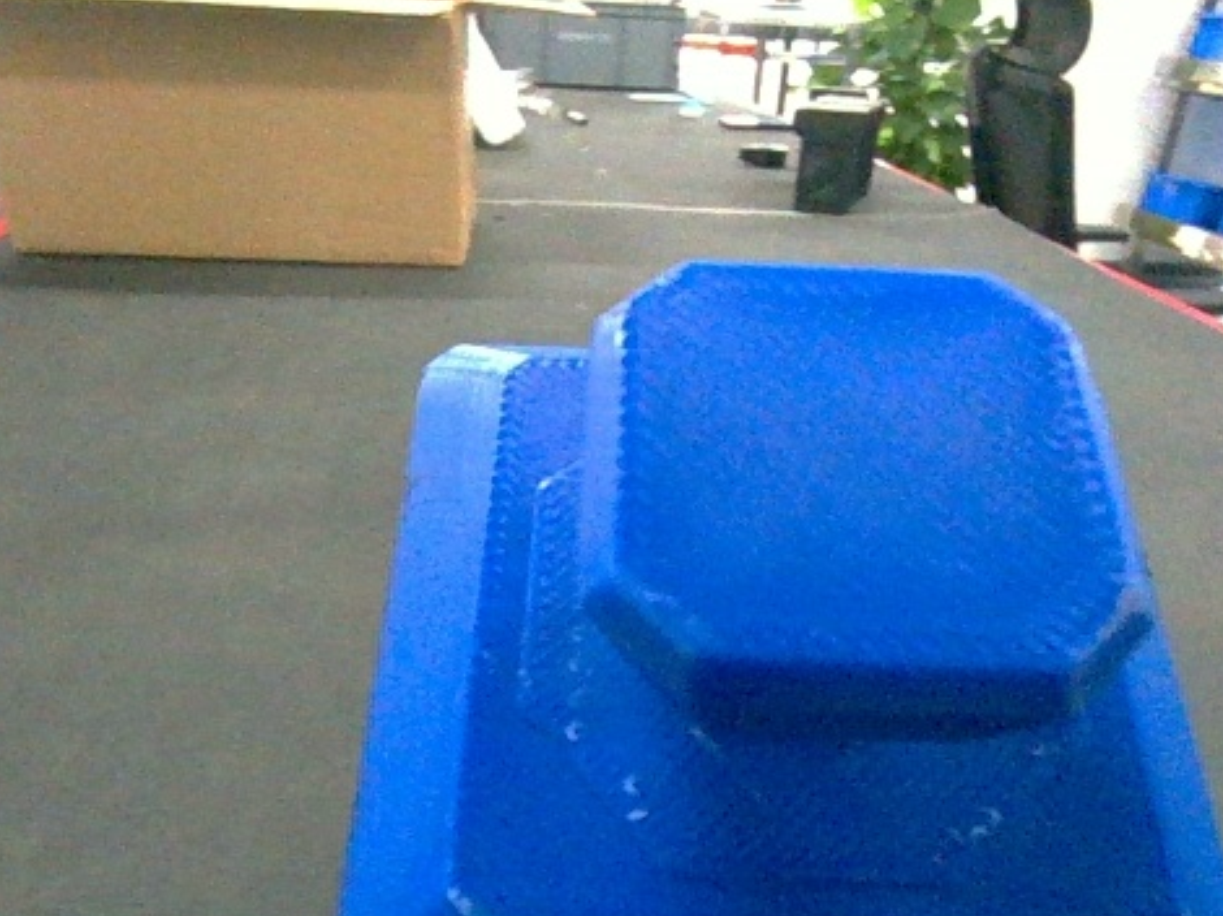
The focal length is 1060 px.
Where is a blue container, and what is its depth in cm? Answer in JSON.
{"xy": [781, 821], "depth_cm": 6.1}
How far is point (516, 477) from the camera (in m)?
0.069
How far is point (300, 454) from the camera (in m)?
0.693
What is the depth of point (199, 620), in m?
0.517
